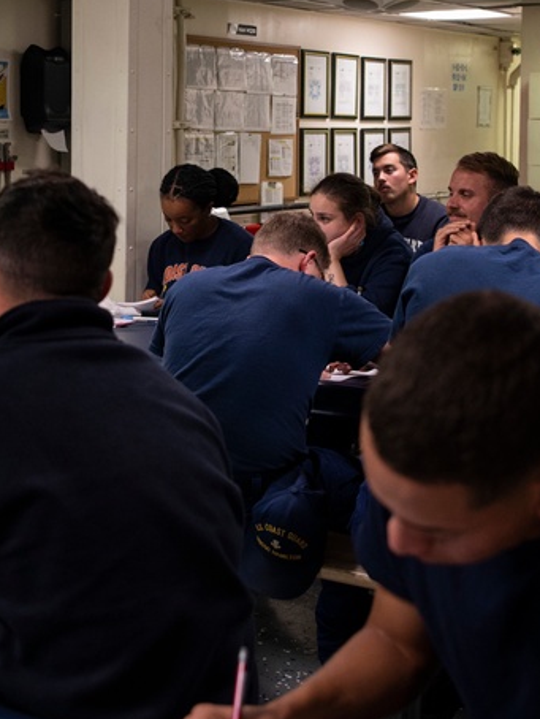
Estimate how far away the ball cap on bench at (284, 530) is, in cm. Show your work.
Endpoints: (305, 461), (289, 600)
True size ≈ 33.9 cm
Apparent size = √((305 − 289)² + (600 − 461)²) = 140 px
Focal length ≈ 1290 px
Distance from the camera = focal length × true size ÷ apparent size = 1290 × 33.9 ÷ 140 = 312.4 cm
